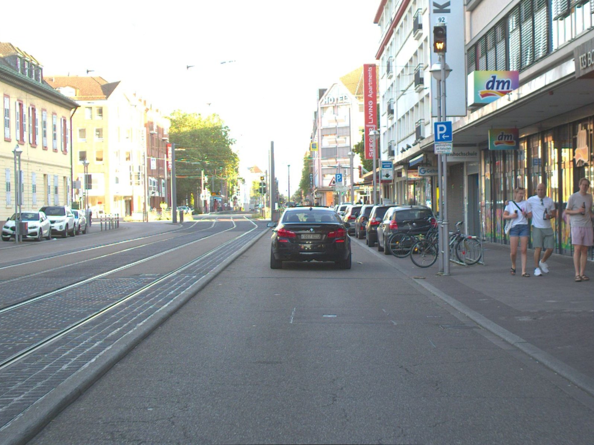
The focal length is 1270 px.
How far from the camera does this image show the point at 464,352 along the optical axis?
43.7ft

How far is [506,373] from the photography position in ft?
37.7

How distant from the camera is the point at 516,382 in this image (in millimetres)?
10992

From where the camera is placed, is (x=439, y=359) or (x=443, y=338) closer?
(x=439, y=359)

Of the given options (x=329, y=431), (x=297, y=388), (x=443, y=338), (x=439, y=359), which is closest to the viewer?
(x=329, y=431)

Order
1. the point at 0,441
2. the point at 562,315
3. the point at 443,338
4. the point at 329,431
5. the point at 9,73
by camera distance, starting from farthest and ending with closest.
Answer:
the point at 9,73
the point at 562,315
the point at 443,338
the point at 329,431
the point at 0,441

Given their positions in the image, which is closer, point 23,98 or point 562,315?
point 562,315

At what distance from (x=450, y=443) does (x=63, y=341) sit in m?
6.47

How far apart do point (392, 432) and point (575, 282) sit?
592 inches

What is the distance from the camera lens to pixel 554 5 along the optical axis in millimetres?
32349

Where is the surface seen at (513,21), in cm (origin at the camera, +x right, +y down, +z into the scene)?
(670, -617, 3919)

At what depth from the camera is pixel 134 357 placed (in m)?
12.4

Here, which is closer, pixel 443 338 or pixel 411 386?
pixel 411 386

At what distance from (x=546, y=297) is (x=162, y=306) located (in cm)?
602

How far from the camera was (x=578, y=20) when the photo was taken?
2965 cm

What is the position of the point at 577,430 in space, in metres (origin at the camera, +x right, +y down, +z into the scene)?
(1.91, 1.41, 8.66)

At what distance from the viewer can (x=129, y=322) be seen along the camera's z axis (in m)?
15.5

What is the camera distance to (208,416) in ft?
30.3

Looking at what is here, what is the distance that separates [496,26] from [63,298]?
27.5 m

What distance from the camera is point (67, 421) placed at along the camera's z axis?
29.5 feet

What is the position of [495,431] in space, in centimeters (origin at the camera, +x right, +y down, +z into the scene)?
(134, 140, 859)

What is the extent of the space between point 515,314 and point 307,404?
326 inches

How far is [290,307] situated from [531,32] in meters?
19.7
